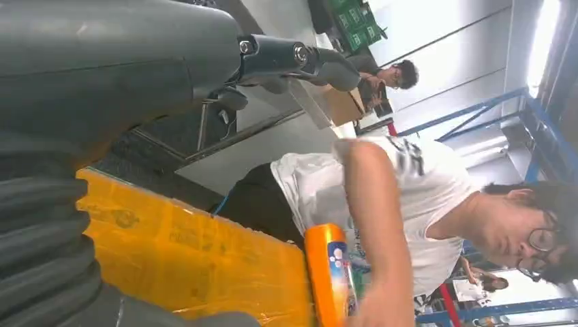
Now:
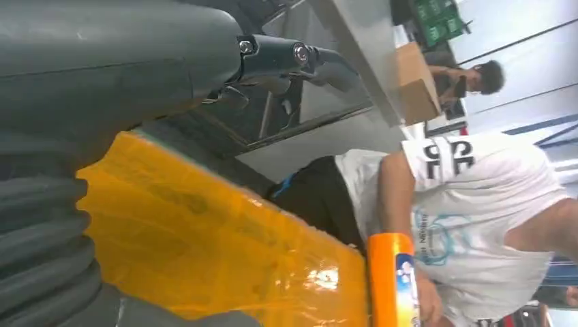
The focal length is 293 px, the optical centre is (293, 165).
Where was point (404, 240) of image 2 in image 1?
[334, 229]
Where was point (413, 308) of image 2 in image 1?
[348, 289]
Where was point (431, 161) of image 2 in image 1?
moved
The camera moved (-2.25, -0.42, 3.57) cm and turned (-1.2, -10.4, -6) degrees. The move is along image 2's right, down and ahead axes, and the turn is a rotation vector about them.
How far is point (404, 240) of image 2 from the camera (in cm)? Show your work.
Same point in image 1: (334, 229)
Lens distortion: small
With the camera's turn undone = (334, 229) rotated by (1.2, 10.4, 6) degrees = (383, 232)
Disparity in x = 383 - 404 = -21 px
Pixels from centre = 383 - 293 = 90 px
Depth = (focal length × move right - pixels from centre × move ahead) / disparity = (293 × (-2.25) - 90 × 3.57) / (-21) = (-659.25 - 321.3) / (-21) = -980.55 / (-21) = 46.7 cm
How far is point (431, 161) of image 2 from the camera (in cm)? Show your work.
Same point in image 1: it moved, so can't triangulate
Estimated depth ≈ 60.4 cm
